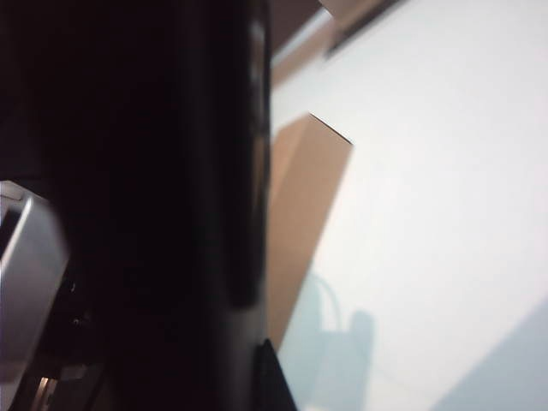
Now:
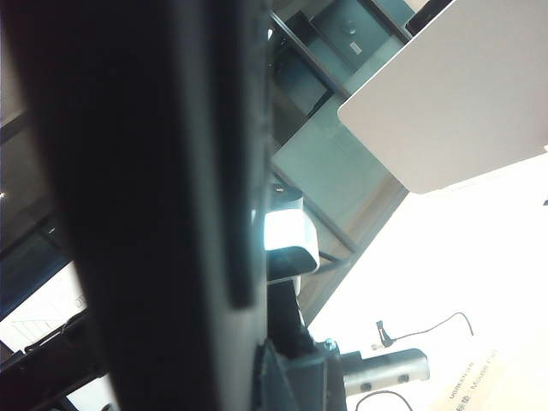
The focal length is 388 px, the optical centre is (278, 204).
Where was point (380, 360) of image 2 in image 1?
moved
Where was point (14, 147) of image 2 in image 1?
out of view
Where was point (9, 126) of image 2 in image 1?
out of view
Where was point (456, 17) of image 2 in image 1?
out of view
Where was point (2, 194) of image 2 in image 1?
out of view
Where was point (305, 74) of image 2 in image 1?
out of view
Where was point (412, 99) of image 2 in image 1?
out of view
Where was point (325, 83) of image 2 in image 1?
out of view
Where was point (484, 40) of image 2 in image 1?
out of view
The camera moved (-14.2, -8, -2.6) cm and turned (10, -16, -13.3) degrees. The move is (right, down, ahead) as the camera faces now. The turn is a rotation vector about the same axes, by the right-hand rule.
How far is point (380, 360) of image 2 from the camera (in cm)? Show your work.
Match in image 1: it moved, so can't triangulate
Depth ≈ 21.2 cm
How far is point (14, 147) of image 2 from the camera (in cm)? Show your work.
Match in image 1: out of view, so can't triangulate
Depth ≈ 307.2 cm
